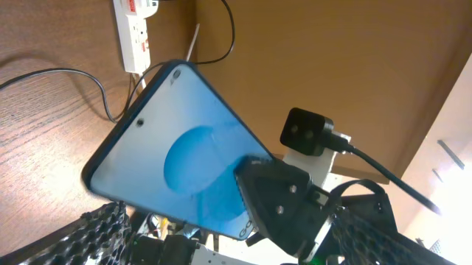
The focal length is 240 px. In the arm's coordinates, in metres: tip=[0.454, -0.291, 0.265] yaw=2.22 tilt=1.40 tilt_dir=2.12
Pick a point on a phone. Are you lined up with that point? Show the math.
Phone: pixel (161, 165)
Going straight down, the gripper lands at: (97, 195)
Offset right in the picture ≈ 0.027 m
Offset up in the picture ≈ -0.001 m
Picture right, in the arm's axes = (cos(yaw), sin(yaw)) = (cos(2.22), sin(2.22)) = (-0.605, 0.797)
Picture up, in the arm's axes = (-sin(yaw), cos(yaw)) = (-0.797, -0.605)
Move = offset right × picture right + offset up × picture up = 0.027 × (-0.605, 0.797) + (-0.001) × (-0.797, -0.605) = (-0.016, 0.022) m
Goal = tip + move = (0.454, -0.291) + (-0.016, 0.022) = (0.438, -0.269) m
Distance to move = √((-0.016)² + 0.022²) = 0.027 m
Lined up (within 0.02 m)? 0.027 ≥ 0.02, so no
